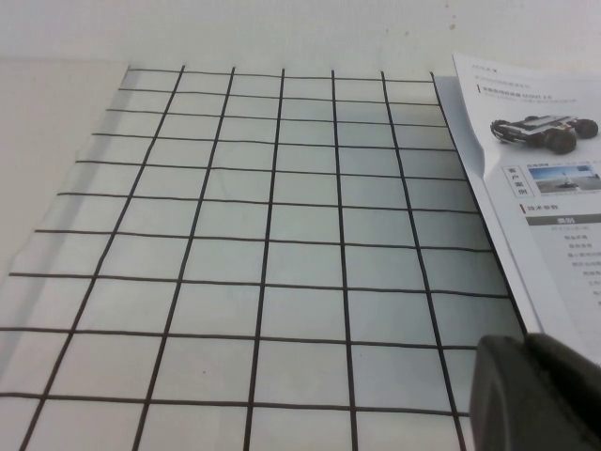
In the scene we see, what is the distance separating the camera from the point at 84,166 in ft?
1.426

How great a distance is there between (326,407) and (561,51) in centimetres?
44.2

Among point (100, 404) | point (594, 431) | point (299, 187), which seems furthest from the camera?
point (299, 187)

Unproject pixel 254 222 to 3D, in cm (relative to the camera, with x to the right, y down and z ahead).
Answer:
(-2.9, -0.7, 39.1)

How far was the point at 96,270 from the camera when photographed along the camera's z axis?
0.351m

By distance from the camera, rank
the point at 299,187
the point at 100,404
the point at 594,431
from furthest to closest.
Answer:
1. the point at 299,187
2. the point at 100,404
3. the point at 594,431

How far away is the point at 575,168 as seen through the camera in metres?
0.367

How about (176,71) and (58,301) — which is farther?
(176,71)

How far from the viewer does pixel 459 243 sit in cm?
37.9

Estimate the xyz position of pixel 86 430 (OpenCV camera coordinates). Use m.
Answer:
(-0.099, 0.094, 0.270)

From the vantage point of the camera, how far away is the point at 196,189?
41.7 centimetres

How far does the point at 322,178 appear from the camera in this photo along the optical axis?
0.433 meters

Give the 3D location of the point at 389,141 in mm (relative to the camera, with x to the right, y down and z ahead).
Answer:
(77, -77, 476)

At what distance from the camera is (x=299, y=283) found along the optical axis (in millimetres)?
347

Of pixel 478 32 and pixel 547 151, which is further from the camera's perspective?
pixel 478 32

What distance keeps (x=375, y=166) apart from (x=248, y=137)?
109 millimetres

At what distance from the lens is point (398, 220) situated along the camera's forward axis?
0.396 metres

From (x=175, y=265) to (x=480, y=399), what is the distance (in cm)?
27.1

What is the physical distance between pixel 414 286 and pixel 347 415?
0.101 m

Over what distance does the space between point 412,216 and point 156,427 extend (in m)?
0.222

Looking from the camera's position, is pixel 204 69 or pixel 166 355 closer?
pixel 166 355

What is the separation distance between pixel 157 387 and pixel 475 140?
25.7cm

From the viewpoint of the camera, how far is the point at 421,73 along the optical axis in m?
0.569
